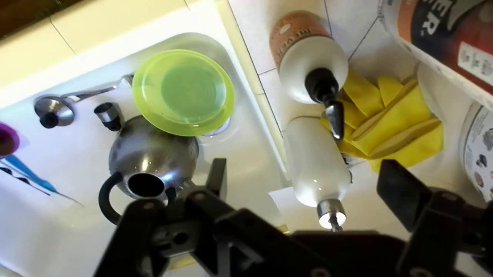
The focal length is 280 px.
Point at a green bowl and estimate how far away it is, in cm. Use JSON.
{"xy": [185, 92], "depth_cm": 54.2}
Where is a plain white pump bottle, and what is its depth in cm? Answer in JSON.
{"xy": [319, 161], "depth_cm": 36.5}
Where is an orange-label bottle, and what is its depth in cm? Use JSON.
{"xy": [296, 38], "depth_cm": 27.6}
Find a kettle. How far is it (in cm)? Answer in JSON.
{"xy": [154, 154], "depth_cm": 58.5}
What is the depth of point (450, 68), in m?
0.24
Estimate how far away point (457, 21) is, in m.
0.22
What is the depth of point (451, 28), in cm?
22.7
